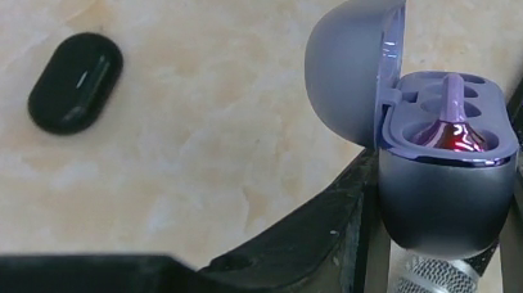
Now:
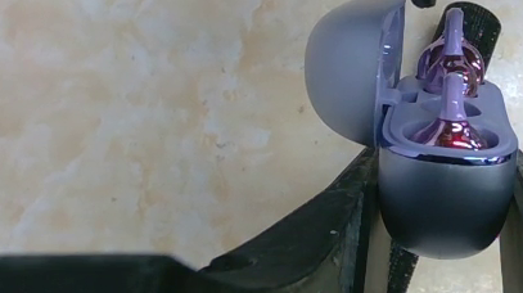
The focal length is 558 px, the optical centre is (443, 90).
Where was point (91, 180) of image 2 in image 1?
[242, 122]
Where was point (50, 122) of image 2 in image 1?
[218, 70]
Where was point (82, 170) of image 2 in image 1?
[237, 112]
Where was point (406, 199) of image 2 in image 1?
on the gripper
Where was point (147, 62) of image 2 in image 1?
[298, 35]
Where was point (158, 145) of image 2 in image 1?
[298, 104]
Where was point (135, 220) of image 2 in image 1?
[272, 160]
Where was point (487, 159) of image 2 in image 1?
moved
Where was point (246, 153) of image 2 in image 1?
hidden
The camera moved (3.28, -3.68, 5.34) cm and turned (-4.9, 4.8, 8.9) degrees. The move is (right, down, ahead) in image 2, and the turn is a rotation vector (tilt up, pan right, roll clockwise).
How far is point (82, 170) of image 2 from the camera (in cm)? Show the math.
Same point in image 1: (237, 112)
Lens distortion: small
Without the rotation = (237, 112) rotated by (4.9, -4.8, -8.9) degrees = (185, 101)
Disparity in x = 185 − 82 = 103 px
Pixels from centre = 185 − 443 = -258 px
Depth = (focal length × move right − pixels from centre × move ahead) ÷ disparity = (558 × 3.28 − (-258) × 5.34) ÷ 103 = (1830.24 − (-1377.72)) ÷ 103 = 3207.96 ÷ 103 = 31.1 cm
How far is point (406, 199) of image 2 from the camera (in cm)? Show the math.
Same point in image 1: it moves with the camera, so can't triangulate
Depth by eye ≈ 10.1 cm
